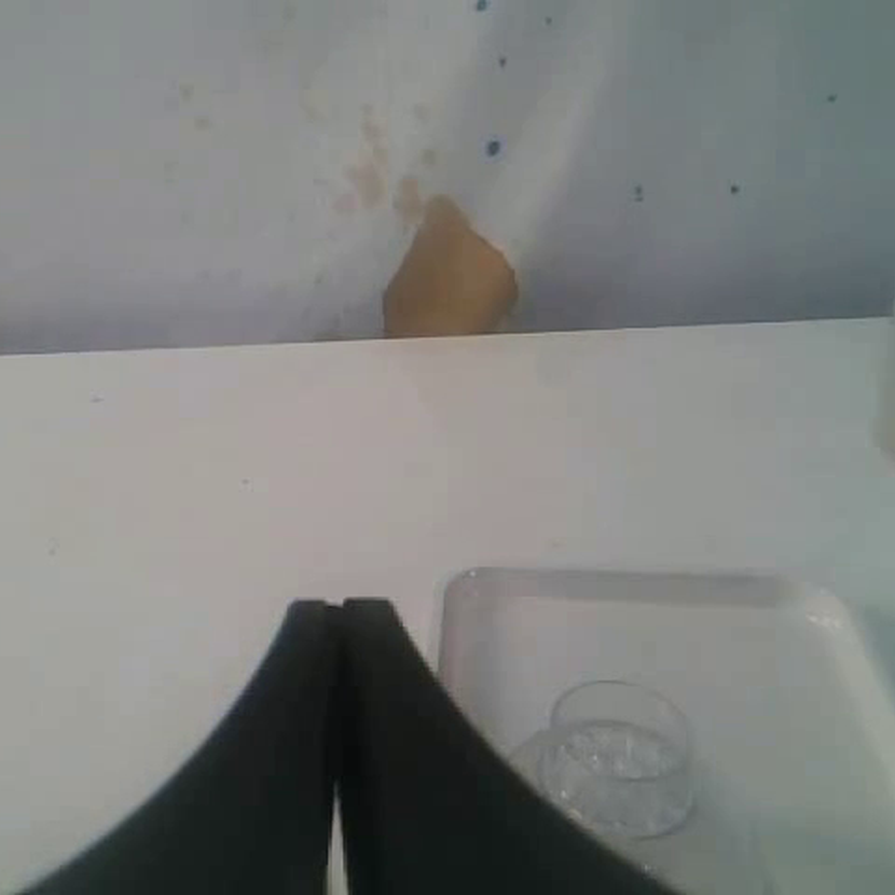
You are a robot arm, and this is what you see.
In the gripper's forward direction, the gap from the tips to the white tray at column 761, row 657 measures 21.9 cm.
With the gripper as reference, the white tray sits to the right.
